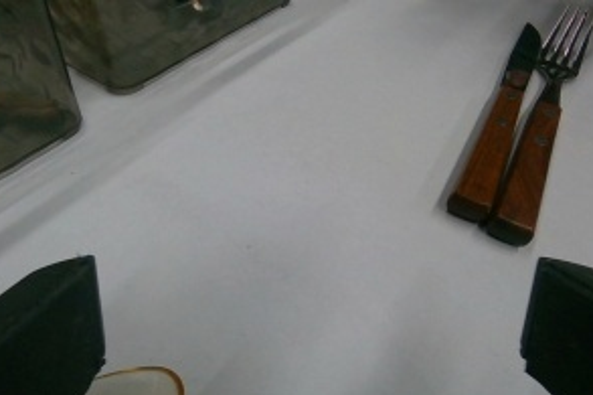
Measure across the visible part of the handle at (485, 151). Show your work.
Actual size ≈ 1.4 cm
Edge pixels: (475, 147), (506, 161)
Size in pixels = √((506 − 475)² + (161 − 147)²) = 34 px
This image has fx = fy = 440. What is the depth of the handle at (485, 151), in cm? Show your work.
Depth = focal length × actual size / size in pixels = 440 × 1.4 / 34 = 18.1 cm
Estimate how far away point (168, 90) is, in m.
0.218
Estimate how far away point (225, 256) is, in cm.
15.8
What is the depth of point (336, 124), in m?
0.211
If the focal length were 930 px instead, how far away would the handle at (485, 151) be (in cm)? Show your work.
Depth = focal length × actual size / size in pixels = 930 × 1.4 / 34 = 38.3 cm
